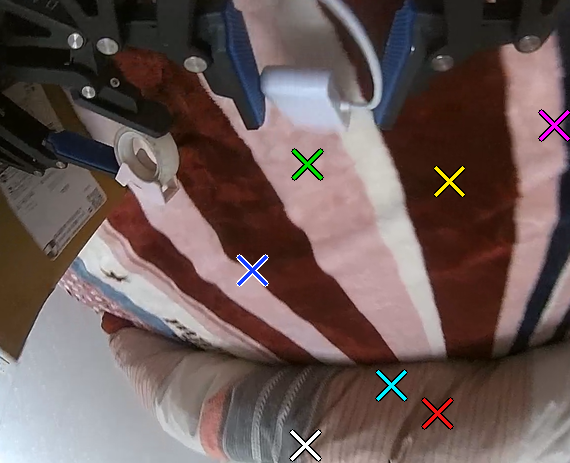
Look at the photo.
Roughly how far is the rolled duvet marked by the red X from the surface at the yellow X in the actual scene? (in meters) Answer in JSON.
{"value_m": 0.356}
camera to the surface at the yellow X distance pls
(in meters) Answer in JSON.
{"value_m": 0.159}
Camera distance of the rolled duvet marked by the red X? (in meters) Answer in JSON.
{"value_m": 0.334}
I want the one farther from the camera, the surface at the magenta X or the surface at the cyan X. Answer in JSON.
{"value": "surface at the cyan X"}
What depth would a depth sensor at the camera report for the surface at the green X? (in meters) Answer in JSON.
{"value_m": 0.179}
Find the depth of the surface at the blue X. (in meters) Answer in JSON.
{"value_m": 0.279}
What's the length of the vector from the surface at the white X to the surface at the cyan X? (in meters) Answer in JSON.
{"value_m": 0.165}
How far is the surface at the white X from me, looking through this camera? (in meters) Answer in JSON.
{"value_m": 0.392}
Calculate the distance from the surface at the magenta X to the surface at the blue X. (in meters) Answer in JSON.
{"value_m": 0.259}
